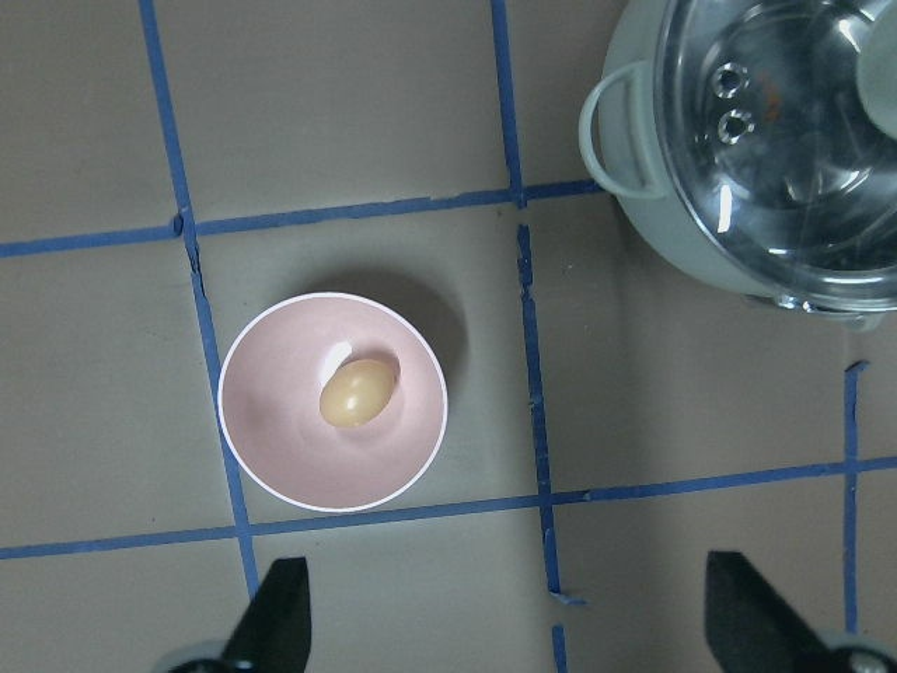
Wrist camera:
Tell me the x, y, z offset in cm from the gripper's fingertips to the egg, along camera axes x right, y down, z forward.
(-7.9, -2.0, 29.0)
